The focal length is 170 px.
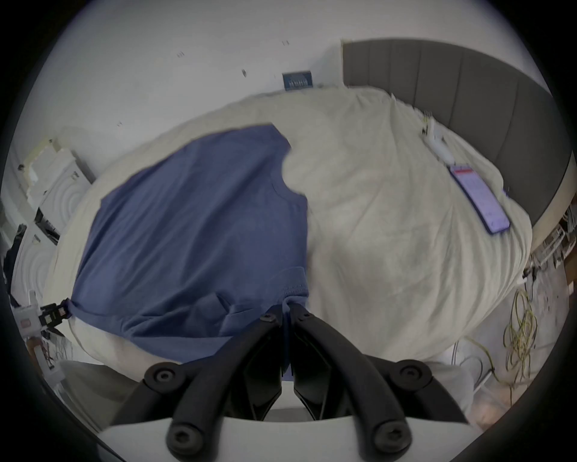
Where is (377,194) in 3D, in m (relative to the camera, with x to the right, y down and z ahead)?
(0.124, -0.052, 0.216)

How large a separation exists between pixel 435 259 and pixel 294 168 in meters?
0.244

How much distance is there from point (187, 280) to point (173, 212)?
0.137 meters

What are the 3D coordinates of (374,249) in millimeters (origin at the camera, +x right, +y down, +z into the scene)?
(96, 20, 175)

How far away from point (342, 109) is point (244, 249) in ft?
1.535

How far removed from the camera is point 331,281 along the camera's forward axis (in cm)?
16.5

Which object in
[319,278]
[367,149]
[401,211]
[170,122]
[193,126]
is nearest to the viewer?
[319,278]

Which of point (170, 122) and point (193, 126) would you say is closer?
point (193, 126)

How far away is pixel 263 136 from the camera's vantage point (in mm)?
310

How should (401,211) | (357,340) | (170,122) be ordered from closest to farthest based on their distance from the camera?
(357,340), (401,211), (170,122)

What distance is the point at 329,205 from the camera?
0.716ft

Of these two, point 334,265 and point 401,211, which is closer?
point 334,265

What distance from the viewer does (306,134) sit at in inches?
13.10

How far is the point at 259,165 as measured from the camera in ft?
0.901

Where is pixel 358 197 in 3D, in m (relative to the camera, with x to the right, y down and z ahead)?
(0.094, -0.046, 0.218)

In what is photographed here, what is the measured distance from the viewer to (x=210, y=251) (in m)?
0.202

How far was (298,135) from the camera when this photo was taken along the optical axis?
334 millimetres

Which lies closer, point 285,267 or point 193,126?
point 285,267

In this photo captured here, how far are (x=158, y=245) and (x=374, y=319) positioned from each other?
30.5cm

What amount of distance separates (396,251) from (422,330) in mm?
92

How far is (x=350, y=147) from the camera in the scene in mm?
285

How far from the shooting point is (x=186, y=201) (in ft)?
0.848

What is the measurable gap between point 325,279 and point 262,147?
26.2 centimetres
